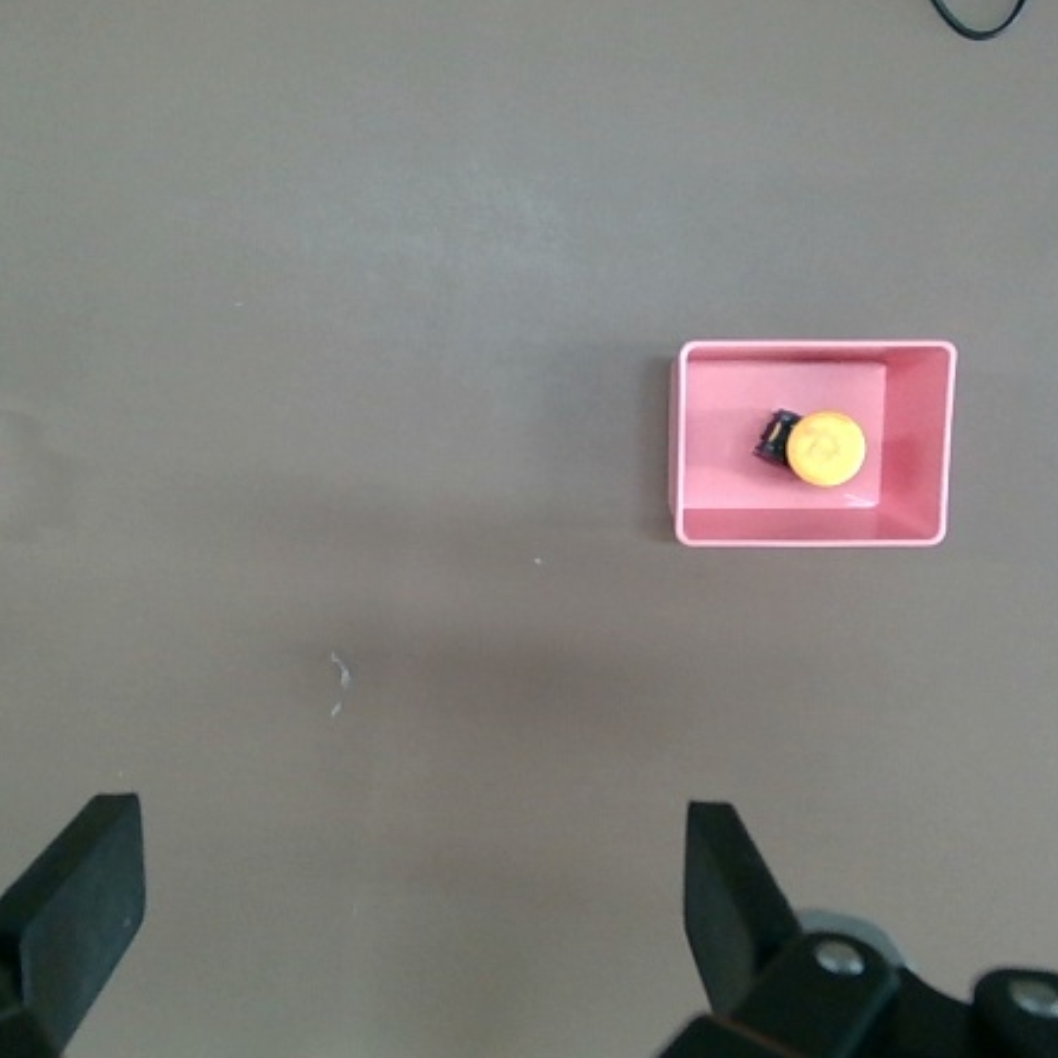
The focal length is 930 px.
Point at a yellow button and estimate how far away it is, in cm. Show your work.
Pixel: (825, 450)
Edges: (786, 448), (865, 448)
Span in pixels = 865 - 786 = 79 px
True span ≈ 4.0 cm
Distance from the camera = focal length × true span / span in pixels = 930 × 4.0 / 79 = 47.1 cm
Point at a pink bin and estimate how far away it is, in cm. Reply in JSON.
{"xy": [729, 497], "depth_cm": 56.1}
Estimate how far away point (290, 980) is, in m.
0.610
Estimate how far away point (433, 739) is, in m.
0.585
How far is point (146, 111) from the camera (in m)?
0.539
